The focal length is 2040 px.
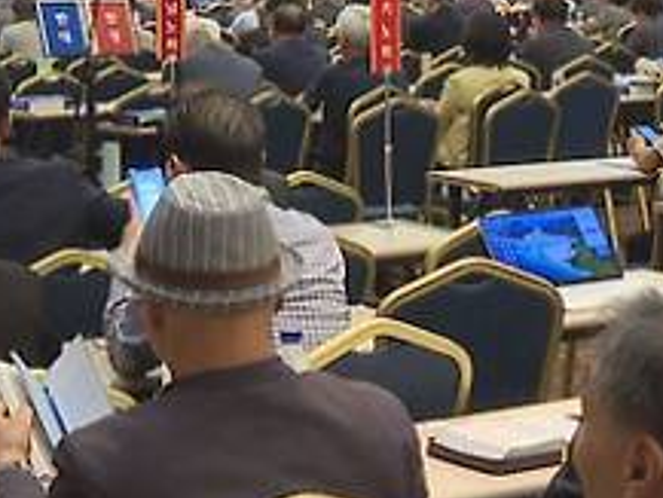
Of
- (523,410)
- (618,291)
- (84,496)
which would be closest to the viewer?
(84,496)

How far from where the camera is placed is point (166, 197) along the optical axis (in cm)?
287

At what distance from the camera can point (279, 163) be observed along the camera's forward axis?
31.6 ft

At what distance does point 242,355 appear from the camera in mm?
2803

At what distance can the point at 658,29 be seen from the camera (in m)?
12.4

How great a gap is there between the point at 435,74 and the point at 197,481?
823 cm

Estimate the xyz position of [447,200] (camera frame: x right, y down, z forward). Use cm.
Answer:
(50, -21, 888)

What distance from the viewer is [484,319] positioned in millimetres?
4788

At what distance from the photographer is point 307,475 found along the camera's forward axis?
111 inches

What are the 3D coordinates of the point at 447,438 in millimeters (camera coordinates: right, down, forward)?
(213, 349, 3793)

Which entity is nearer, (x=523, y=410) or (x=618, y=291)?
(x=523, y=410)

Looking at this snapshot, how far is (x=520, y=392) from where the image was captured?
491cm

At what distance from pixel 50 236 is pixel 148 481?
2786 millimetres

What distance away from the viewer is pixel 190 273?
278cm

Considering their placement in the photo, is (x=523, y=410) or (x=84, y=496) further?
(x=523, y=410)

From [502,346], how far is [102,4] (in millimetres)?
5366

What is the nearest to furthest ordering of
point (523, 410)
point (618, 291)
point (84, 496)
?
point (84, 496)
point (523, 410)
point (618, 291)

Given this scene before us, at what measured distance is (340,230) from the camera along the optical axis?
21.2ft

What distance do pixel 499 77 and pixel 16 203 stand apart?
13.8 feet

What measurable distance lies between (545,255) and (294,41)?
5.78 m

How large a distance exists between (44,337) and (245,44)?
795 centimetres

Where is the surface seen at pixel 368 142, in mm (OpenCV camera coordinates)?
(160, -471, 9011)
